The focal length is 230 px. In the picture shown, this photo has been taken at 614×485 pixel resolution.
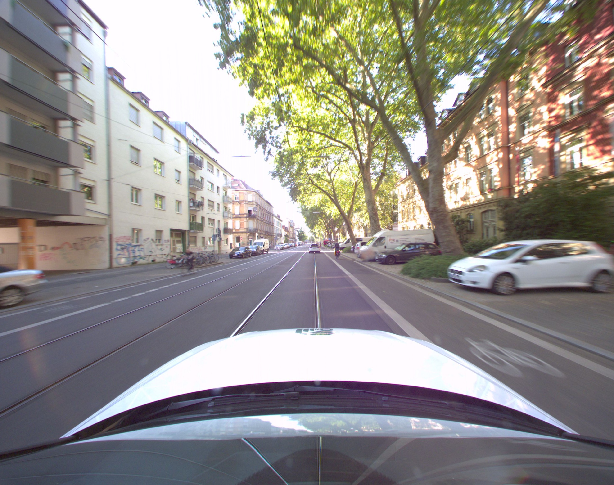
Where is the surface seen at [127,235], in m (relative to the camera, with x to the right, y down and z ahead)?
(-14.74, -0.44, 18.41)

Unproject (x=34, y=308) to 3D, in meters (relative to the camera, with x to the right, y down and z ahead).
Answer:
(-8.17, 1.96, 6.79)

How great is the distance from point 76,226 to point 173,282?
1254 cm

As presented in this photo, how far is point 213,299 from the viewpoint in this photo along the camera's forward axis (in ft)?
21.7

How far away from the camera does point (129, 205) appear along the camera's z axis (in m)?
18.8

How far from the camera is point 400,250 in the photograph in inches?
617

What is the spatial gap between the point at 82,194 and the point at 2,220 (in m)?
3.74

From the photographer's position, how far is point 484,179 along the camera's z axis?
73.1 feet

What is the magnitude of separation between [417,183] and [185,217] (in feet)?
83.7

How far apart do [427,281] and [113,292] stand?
40.1 ft

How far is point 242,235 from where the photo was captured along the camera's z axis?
188 ft

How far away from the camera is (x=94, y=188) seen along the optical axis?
16.1 meters

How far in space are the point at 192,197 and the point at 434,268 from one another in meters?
29.1

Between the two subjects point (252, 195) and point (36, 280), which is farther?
point (252, 195)

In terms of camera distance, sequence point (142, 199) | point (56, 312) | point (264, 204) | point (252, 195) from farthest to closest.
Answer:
point (264, 204)
point (252, 195)
point (142, 199)
point (56, 312)

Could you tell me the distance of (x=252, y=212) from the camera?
58769 mm

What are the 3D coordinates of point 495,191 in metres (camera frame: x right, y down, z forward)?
(16.43, -4.39, 20.53)

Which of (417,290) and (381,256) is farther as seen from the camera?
(381,256)

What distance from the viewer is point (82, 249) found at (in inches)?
660

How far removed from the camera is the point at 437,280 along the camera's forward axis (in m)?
8.53

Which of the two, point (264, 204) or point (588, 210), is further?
point (264, 204)

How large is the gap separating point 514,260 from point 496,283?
0.83 meters

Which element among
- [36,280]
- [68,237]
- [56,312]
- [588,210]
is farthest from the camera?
[68,237]
